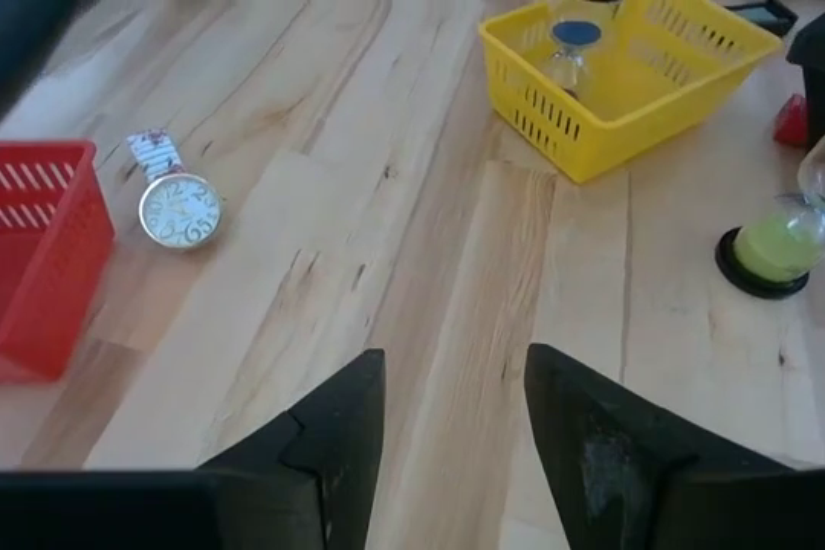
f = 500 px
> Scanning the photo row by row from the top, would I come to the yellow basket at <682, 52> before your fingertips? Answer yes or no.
Yes.
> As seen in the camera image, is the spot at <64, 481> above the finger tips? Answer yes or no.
No.
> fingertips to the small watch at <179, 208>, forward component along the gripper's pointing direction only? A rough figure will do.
6 inches.
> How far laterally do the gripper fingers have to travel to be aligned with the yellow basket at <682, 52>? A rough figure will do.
Right: 7 inches.
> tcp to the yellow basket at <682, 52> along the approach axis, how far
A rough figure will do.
11 inches.
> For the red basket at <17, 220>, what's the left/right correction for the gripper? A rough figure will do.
Left: 9 inches.
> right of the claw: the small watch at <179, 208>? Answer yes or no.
No.
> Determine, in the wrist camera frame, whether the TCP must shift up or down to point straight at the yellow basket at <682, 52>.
Up.
